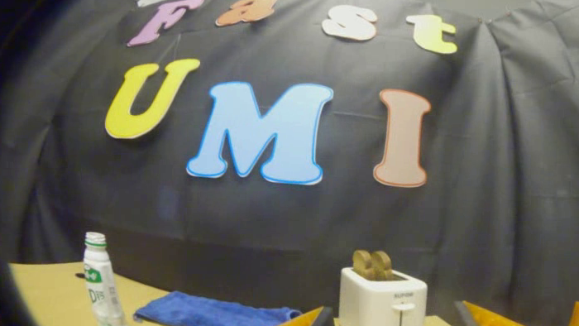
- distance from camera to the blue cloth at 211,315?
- approx. 464 mm
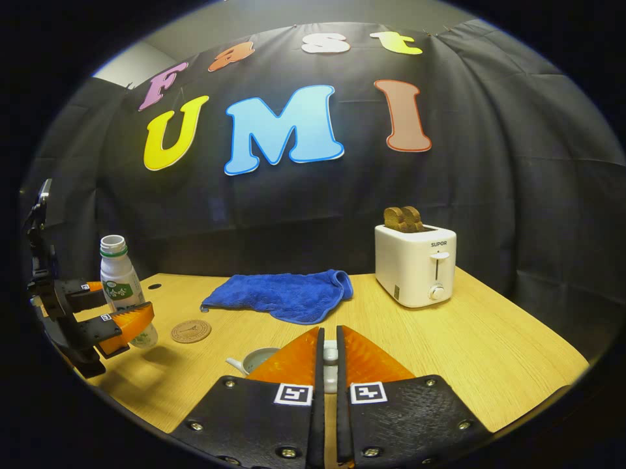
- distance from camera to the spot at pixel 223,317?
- approx. 390 mm
